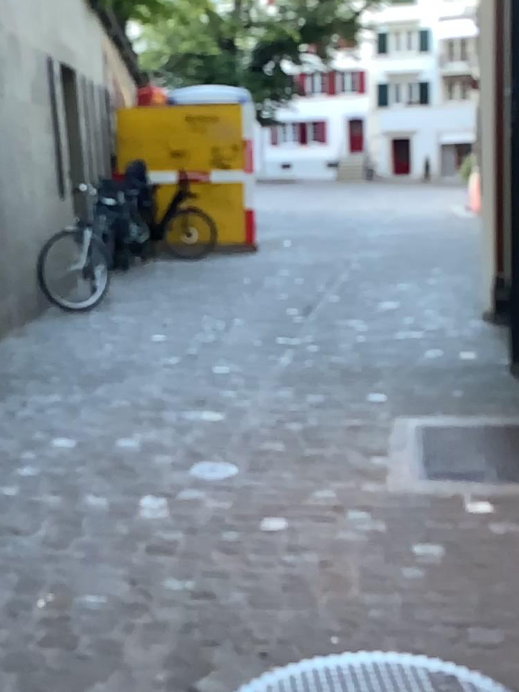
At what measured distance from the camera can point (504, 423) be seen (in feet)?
16.4

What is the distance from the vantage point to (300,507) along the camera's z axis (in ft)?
13.0

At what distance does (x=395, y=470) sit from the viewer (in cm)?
436

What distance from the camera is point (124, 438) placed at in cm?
484

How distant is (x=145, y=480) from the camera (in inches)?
169

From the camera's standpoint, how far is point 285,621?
307 cm

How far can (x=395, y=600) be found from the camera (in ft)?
10.4
